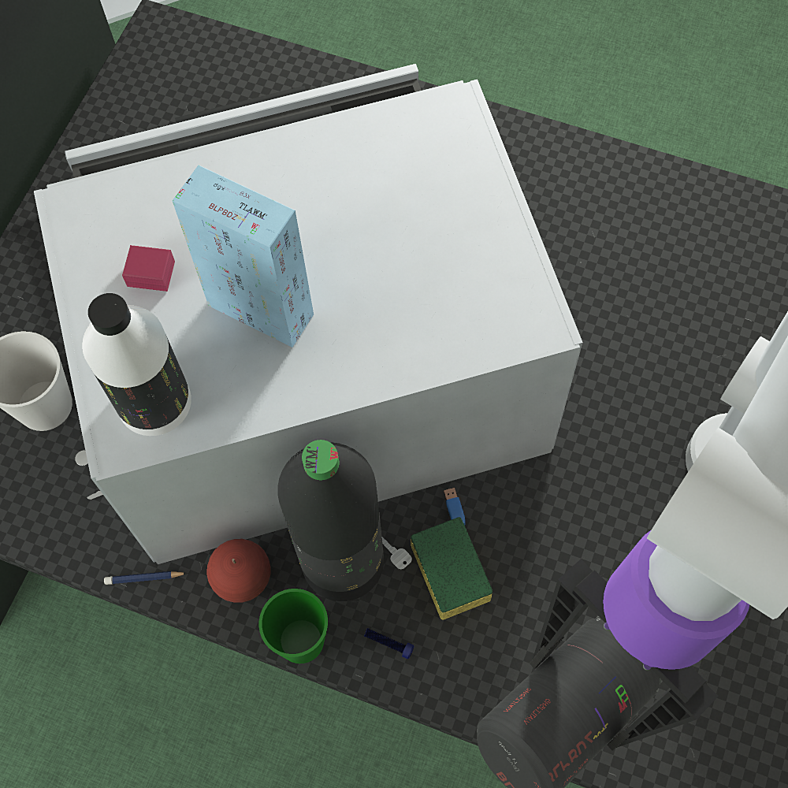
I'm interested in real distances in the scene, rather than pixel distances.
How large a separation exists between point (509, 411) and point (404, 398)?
14.7 centimetres

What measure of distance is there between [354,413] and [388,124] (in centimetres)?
30.8

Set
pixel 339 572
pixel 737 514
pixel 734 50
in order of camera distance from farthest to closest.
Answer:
pixel 734 50
pixel 339 572
pixel 737 514

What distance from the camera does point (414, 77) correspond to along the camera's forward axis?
1440 mm

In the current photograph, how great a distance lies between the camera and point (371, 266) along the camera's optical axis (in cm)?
111.6

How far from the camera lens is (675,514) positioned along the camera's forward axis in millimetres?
606

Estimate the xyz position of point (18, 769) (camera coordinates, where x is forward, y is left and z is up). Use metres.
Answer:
(1.920, 0.605, -0.605)

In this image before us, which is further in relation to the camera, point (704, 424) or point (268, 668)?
point (268, 668)

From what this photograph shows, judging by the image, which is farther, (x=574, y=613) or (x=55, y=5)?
(x=55, y=5)

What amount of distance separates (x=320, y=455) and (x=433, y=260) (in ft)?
0.78

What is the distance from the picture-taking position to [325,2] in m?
2.55

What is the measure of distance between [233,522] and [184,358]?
0.722ft

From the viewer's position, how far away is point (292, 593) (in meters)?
1.18

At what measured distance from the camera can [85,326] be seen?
1.10 metres

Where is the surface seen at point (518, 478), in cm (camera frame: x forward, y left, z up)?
(130.6, -13.7, -9.3)

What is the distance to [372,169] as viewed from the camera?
1160 mm

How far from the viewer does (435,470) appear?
126.2cm
